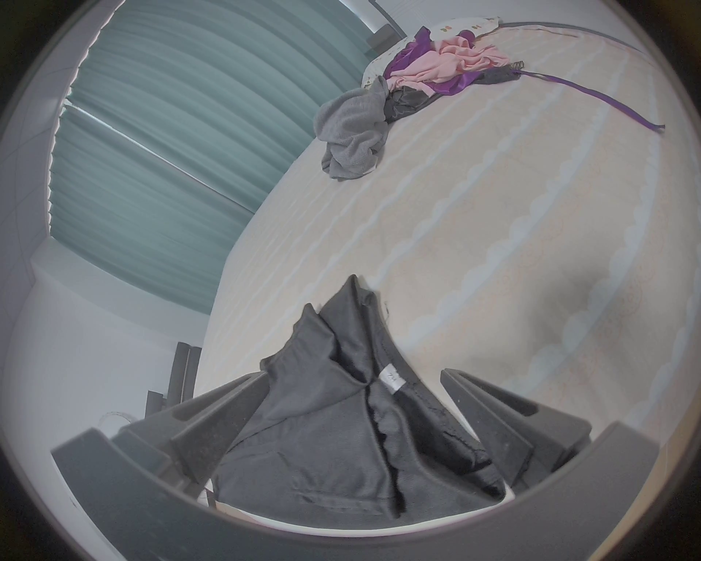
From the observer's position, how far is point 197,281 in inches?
72.78

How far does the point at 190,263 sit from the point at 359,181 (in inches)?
86.61

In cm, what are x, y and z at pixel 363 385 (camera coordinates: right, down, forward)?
(1.0, 8.4, 13.9)

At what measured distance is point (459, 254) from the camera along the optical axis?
0.471 ft

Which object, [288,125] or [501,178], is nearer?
[501,178]

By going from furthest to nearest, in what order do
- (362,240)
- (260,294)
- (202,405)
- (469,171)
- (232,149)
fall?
(232,149) → (260,294) → (362,240) → (469,171) → (202,405)

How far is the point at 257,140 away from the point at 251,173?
0.880 ft

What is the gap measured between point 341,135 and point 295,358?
359 mm

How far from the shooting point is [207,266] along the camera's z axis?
5.761 ft

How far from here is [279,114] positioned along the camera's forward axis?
102.8 centimetres

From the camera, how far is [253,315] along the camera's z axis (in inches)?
15.87

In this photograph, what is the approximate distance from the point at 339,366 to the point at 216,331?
747 mm

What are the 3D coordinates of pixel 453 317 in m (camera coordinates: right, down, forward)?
(0.077, 0.028, 0.129)

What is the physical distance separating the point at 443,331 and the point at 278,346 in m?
0.243

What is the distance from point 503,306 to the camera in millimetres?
106

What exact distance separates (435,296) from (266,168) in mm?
1617

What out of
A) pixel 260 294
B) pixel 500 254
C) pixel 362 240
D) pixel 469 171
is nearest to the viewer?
pixel 500 254

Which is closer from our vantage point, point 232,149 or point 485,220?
point 485,220

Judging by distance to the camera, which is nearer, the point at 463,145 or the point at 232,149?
the point at 463,145

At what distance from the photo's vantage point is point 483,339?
108 mm

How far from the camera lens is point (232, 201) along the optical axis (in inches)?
54.10

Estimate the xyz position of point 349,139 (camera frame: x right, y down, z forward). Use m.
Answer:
(-0.002, -0.235, 0.272)

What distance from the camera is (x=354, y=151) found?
0.907ft
